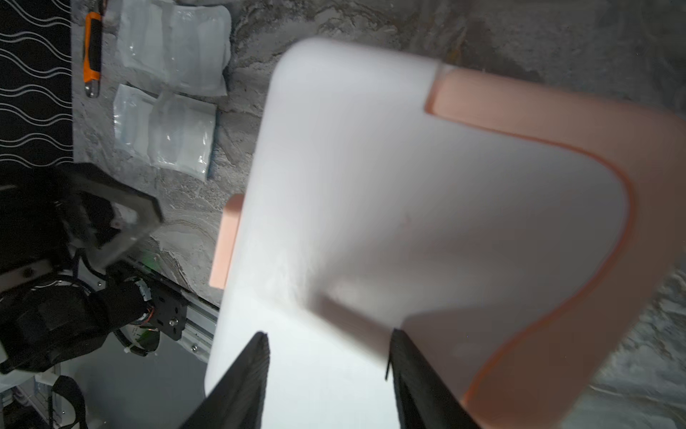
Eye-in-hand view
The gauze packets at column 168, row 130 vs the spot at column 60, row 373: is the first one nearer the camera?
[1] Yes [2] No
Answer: 1
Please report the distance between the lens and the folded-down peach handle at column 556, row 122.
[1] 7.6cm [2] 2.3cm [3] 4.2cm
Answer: 1
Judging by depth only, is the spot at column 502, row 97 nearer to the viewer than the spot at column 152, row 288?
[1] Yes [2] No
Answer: 1
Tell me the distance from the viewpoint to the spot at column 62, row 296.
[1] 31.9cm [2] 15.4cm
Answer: 1
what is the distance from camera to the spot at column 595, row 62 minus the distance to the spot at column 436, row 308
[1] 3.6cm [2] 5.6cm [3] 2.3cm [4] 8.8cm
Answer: 4
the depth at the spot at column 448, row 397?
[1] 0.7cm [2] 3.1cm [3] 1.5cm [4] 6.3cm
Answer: 4
